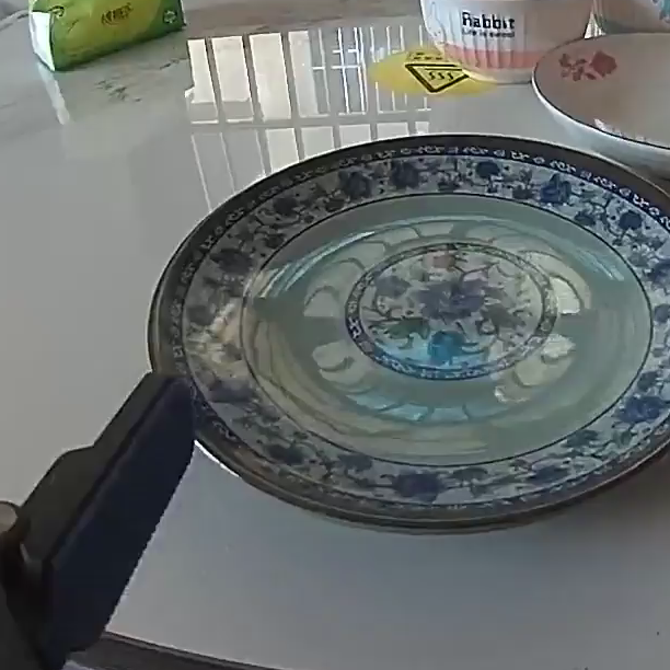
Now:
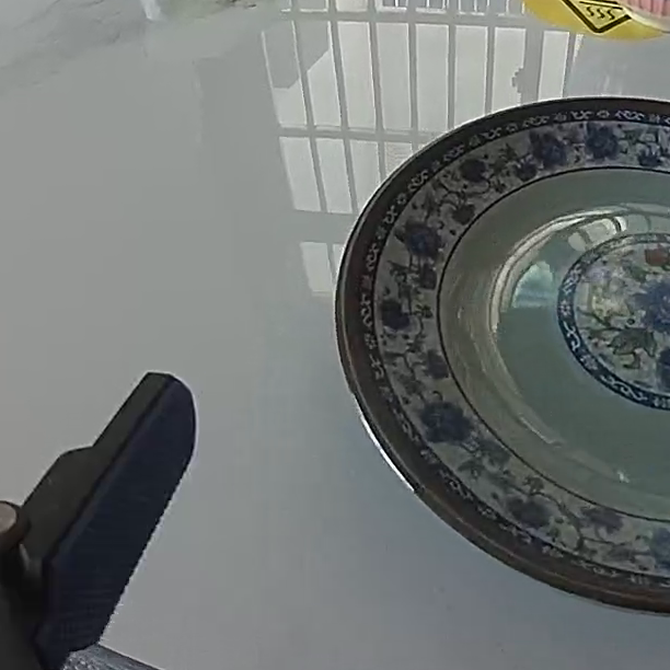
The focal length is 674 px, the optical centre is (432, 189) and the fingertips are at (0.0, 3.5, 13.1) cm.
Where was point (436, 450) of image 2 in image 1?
[219, 412]
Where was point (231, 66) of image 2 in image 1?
[126, 155]
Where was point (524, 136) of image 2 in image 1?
[334, 175]
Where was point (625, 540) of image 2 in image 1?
[371, 477]
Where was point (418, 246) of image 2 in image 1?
[231, 267]
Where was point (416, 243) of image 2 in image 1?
[229, 264]
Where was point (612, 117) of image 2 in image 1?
[414, 153]
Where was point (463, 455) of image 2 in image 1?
[238, 413]
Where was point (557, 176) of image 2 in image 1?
[362, 206]
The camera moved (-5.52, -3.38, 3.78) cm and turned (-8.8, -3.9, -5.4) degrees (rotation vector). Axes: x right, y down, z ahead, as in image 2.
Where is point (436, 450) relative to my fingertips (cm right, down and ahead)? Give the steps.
Same point in image 1: (219, 412)
Lens distortion: too large to triangulate
Estimated depth ≈ 15.4 cm
Right of the camera ≈ 0.1 cm
Down from the camera ≈ 6.3 cm
Offset = (right, down, depth) − fingertips = (0.1, 6.3, 15.4) − (0.0, 3.5, 13.1) = (0.1, 2.8, 2.3) cm
Would closing now pinch that exact spot? no
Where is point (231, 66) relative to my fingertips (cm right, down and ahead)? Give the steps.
Same point in image 1: (126, 155)
Lens distortion: too large to triangulate
Estimated depth ≈ 33.6 cm
Right of the camera ≈ -10.4 cm
Down from the camera ≈ -6.4 cm
Offset = (right, down, depth) − fingertips = (-10.4, -6.4, 33.6) − (0.0, 3.5, 13.1) = (-10.4, -9.9, 20.5) cm
Would closing now pinch that exact spot? no
